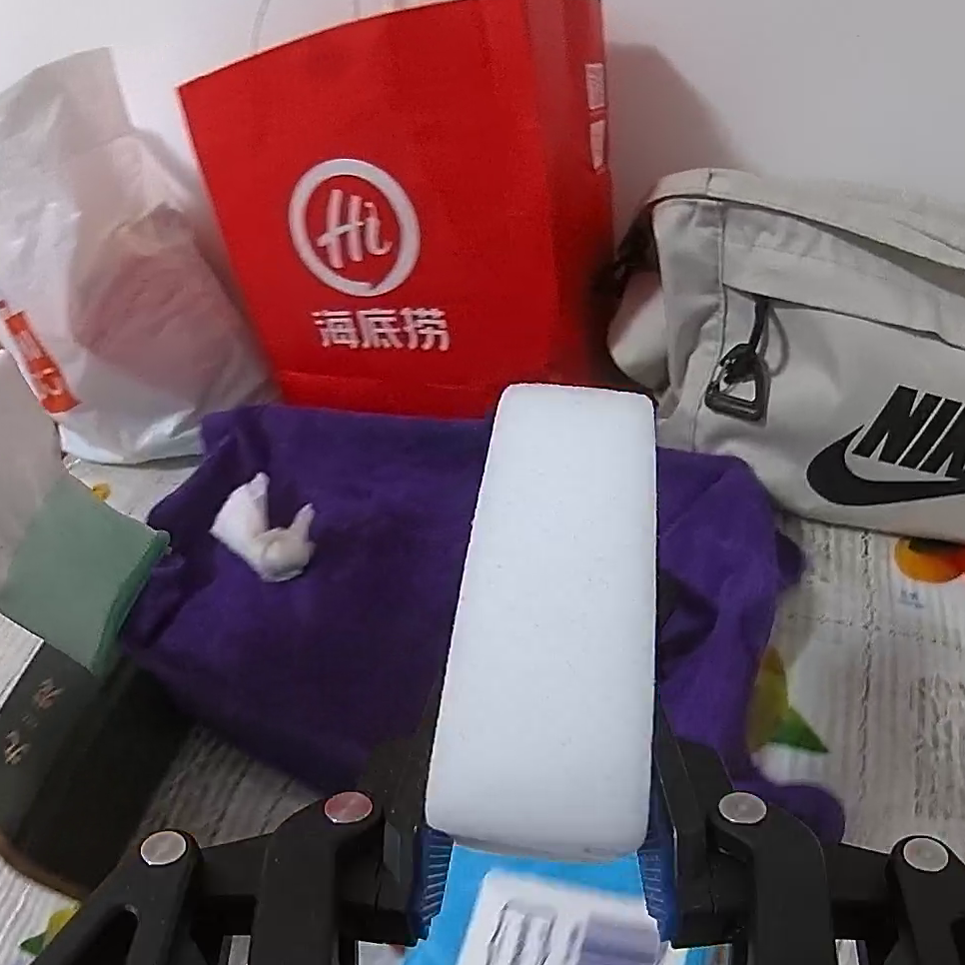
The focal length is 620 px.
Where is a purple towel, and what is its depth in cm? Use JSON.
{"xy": [313, 668], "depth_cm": 28.6}
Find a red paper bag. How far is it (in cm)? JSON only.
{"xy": [408, 173], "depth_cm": 26.5}
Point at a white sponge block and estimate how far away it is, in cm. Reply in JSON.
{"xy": [545, 713], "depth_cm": 8.1}
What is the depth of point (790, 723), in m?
0.251
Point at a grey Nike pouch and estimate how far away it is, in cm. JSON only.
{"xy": [912, 367], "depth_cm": 25.0}
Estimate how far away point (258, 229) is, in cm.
31.3
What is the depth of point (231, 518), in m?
0.336
